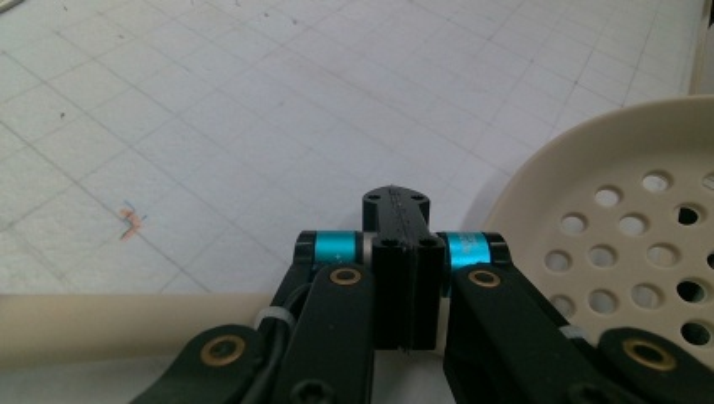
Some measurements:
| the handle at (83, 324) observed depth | 3.2 in. |
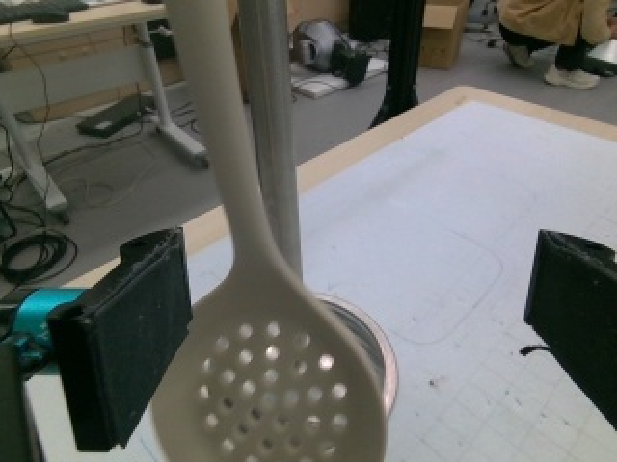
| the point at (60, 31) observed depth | 47.0 in. |
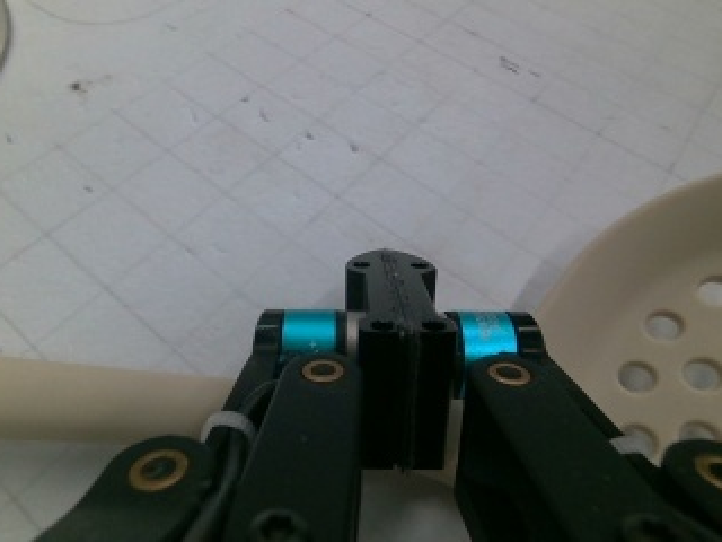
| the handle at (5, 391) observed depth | 3.1 in. |
